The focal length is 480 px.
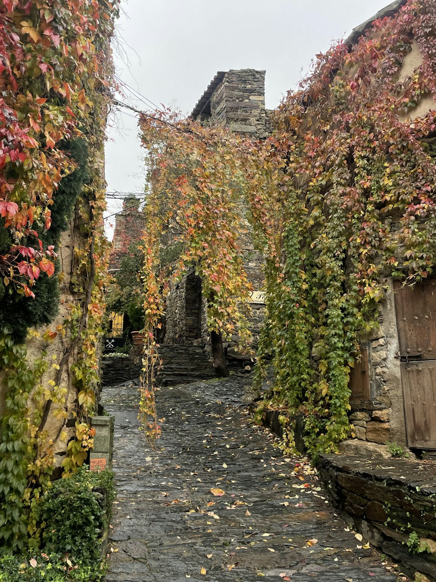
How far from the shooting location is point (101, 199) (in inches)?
171

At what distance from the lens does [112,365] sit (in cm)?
1494

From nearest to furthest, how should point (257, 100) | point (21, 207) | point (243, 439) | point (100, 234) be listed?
1. point (21, 207)
2. point (100, 234)
3. point (243, 439)
4. point (257, 100)

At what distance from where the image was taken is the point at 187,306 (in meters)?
16.0

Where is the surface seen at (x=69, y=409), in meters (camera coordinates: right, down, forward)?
(-1.19, 0.95, 3.88)

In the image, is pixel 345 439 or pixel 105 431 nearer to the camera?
pixel 105 431

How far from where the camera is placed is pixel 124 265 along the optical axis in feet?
57.0

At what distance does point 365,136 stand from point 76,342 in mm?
4064

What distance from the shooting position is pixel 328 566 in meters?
3.74

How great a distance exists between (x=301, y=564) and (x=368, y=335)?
2.62 metres

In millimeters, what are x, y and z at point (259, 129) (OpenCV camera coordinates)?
(1252, -4903, 14680)

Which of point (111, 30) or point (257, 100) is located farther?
point (257, 100)

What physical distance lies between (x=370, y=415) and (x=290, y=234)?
266 centimetres

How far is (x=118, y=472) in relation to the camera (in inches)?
222

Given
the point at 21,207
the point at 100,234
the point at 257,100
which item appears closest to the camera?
the point at 21,207

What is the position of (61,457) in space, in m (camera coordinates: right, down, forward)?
(-1.22, 1.29, 3.76)

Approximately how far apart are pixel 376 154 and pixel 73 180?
361 centimetres

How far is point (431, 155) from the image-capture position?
5.32 m

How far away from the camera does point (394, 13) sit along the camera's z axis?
5.87m

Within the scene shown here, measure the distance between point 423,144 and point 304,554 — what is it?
14.1 feet

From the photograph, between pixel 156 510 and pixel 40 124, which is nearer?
pixel 40 124

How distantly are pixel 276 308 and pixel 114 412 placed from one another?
3.86 meters

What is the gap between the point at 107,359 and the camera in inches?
592
